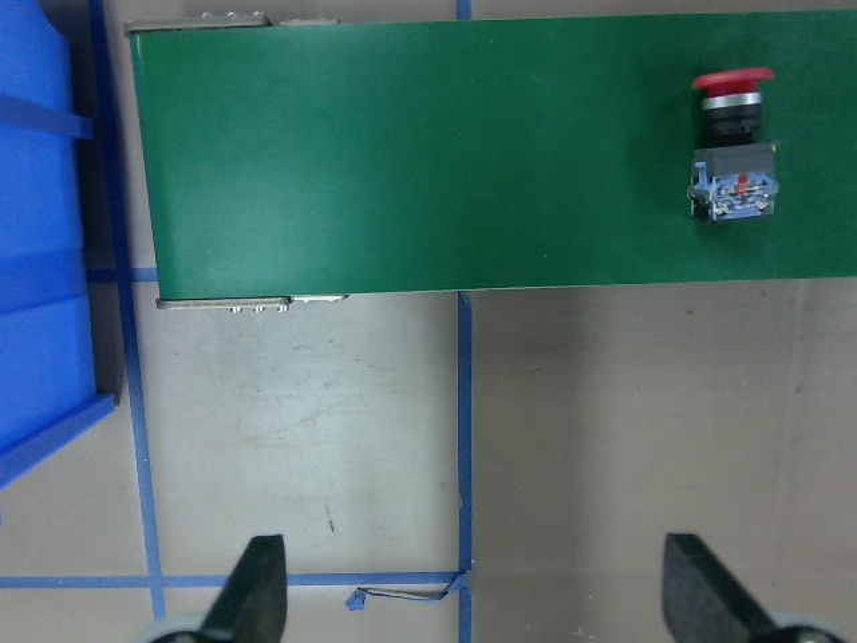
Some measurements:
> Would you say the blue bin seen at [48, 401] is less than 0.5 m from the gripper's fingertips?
Yes
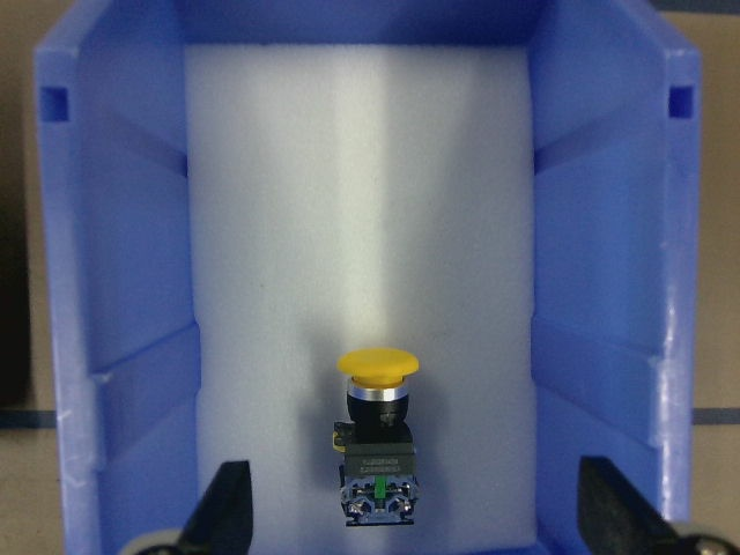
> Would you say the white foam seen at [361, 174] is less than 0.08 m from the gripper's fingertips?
No
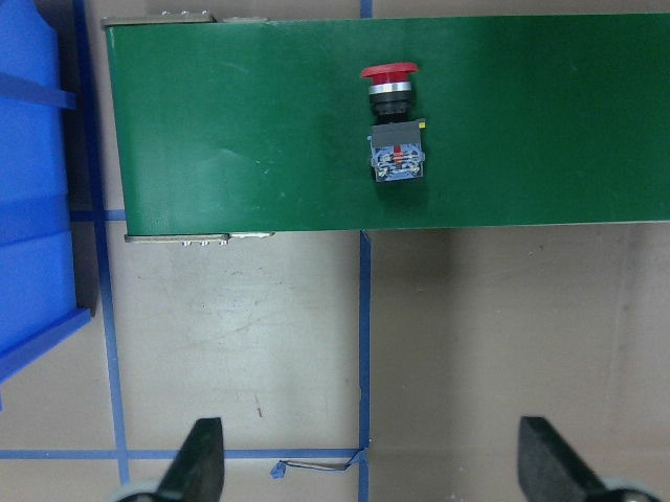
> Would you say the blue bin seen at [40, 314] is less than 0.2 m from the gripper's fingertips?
No
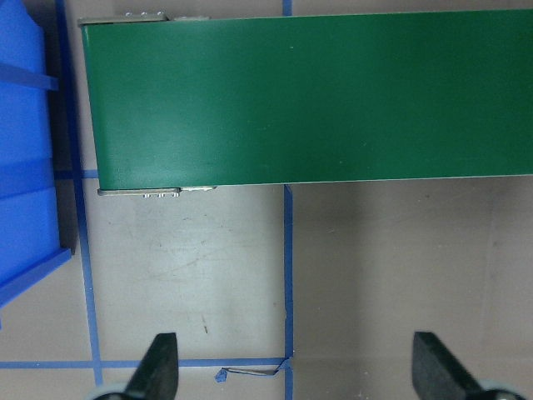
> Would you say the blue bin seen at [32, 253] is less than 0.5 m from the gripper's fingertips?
Yes
